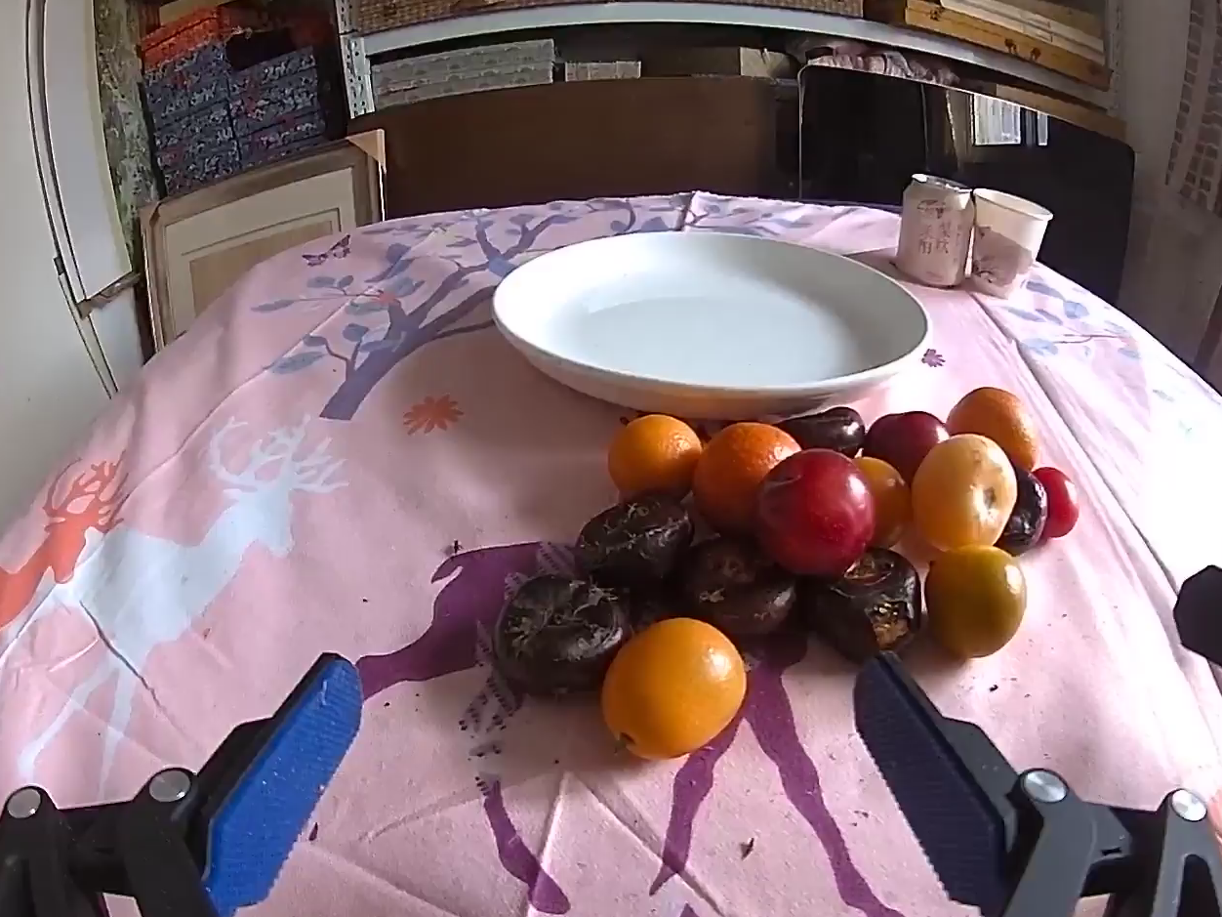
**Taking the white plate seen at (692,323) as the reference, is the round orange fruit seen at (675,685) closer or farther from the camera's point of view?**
Closer.

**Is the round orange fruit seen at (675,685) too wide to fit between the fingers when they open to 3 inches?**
No.

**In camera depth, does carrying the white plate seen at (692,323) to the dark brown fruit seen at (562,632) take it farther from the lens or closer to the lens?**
Closer.

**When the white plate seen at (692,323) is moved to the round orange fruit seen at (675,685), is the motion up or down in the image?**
Down.

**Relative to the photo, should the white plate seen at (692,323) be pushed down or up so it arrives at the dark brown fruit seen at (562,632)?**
Down.

